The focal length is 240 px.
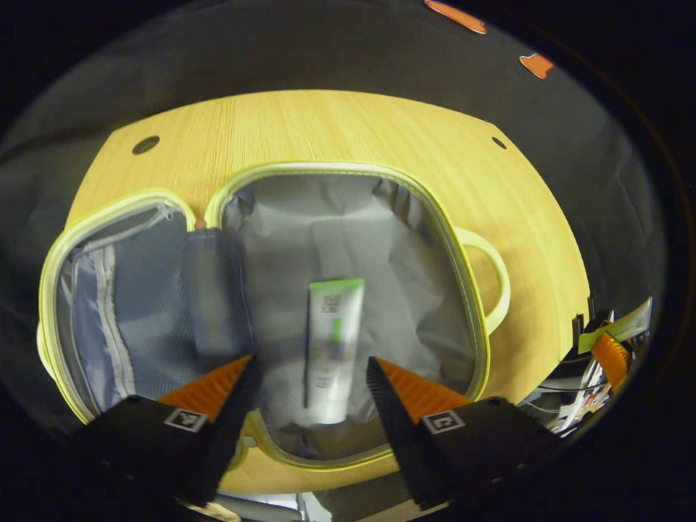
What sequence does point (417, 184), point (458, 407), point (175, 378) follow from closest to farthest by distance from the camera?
point (458, 407) < point (175, 378) < point (417, 184)

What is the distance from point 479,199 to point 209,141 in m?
0.488

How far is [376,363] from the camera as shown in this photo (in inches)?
5.51

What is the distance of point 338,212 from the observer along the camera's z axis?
273 mm

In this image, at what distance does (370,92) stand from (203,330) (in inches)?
24.12

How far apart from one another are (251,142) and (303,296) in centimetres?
28.3

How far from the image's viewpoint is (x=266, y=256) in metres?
0.237

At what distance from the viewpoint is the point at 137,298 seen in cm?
16.2

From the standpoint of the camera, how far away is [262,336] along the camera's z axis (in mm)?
201

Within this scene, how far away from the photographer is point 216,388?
0.287ft

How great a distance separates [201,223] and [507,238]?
0.483m

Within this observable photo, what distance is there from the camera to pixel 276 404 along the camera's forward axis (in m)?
0.177

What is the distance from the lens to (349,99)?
38.6 cm

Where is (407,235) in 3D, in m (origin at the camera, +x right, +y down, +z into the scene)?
(0.071, -0.033, 0.265)

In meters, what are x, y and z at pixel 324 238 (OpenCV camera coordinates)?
(-0.026, -0.029, 0.260)

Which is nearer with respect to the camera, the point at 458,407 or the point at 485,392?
the point at 458,407

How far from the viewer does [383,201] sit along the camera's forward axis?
0.264m

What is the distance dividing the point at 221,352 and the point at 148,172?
0.341m

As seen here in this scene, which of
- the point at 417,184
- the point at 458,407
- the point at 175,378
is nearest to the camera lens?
the point at 458,407

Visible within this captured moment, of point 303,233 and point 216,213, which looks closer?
point 216,213

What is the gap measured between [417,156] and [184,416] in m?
0.463

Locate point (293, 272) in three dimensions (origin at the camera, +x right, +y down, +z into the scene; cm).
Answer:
(-5.6, 1.4, 23.7)
